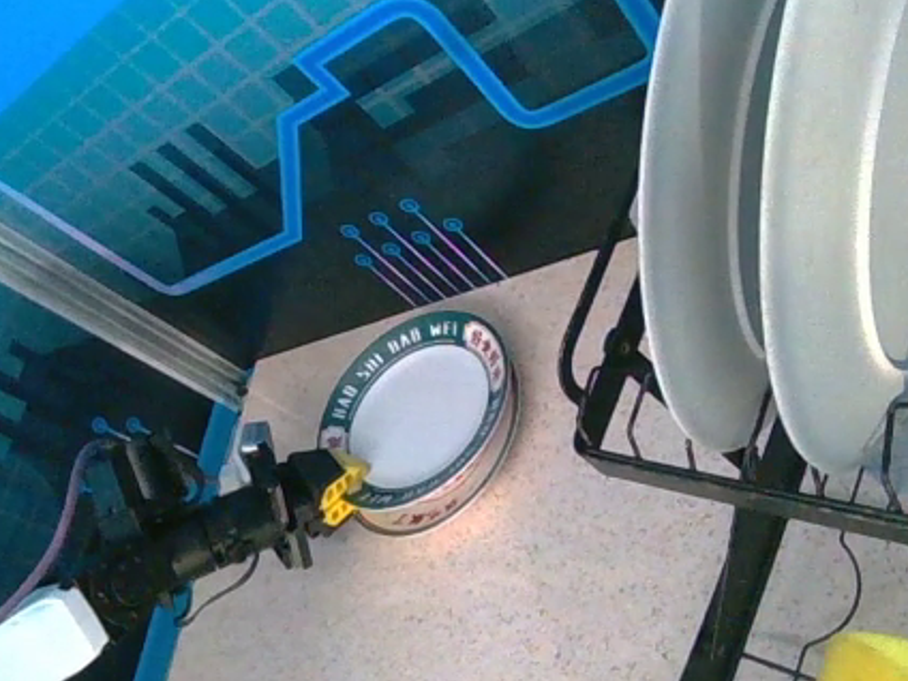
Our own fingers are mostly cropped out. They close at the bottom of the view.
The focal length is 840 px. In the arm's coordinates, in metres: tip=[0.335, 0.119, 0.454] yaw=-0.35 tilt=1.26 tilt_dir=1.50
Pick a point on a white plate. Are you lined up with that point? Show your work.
White plate: at (896, 39)
Where the gripper would land if lowered straight down: below the image
Error right in the image: about 0.086 m
Error up in the image: about 0.155 m
Image right, in the arm's axes = (cos(yaw), sin(yaw)) = (cos(-0.35), sin(-0.35)) = (0.939, -0.343)
Image up, in the arm's axes = (-sin(yaw), cos(yaw)) = (0.343, 0.939)
Move = error right * image right + error up * image up = 0.086 * (0.939, -0.343) + 0.155 * (0.343, 0.939) = (0.134, 0.116) m
Goal = tip + move = (0.335, 0.119) + (0.134, 0.116) = (0.469, 0.235) m
Distance to move = sqrt(0.134^2 + 0.116^2) = 0.177 m
Lined up (within 0.02 m)? 0.177 >= 0.02, so no
